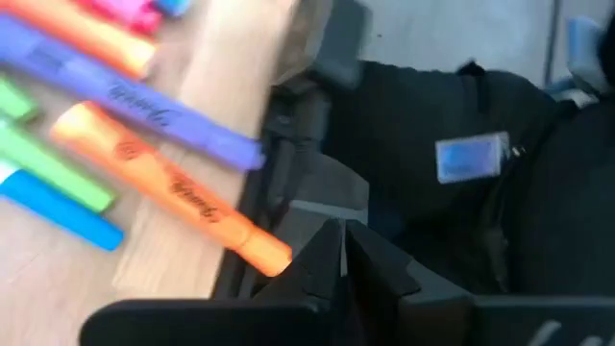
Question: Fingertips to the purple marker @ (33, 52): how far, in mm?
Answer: about 145 millimetres

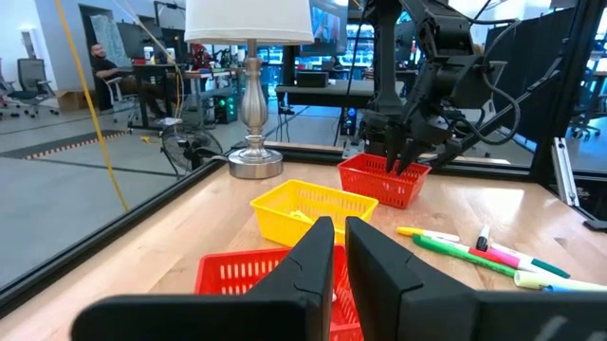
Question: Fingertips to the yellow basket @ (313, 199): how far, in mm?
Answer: about 396 millimetres

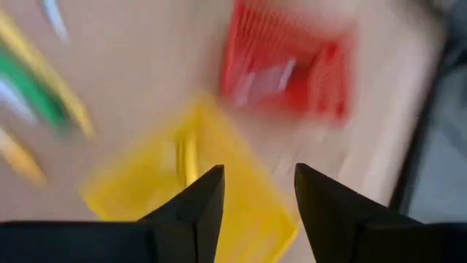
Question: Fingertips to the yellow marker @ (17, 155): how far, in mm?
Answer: about 199 millimetres

